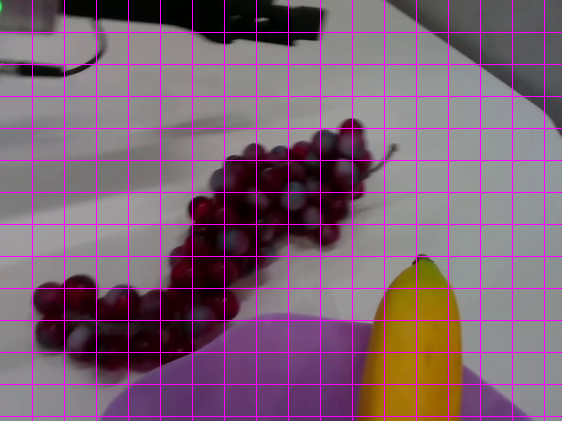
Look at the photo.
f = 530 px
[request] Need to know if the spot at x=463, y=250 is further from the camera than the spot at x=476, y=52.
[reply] No
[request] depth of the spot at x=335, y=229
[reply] 36.6 centimeters
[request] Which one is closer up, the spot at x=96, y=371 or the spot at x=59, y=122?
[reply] The spot at x=96, y=371
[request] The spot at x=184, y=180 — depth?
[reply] 39.8 centimeters
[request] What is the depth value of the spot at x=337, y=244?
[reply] 37.1 centimeters
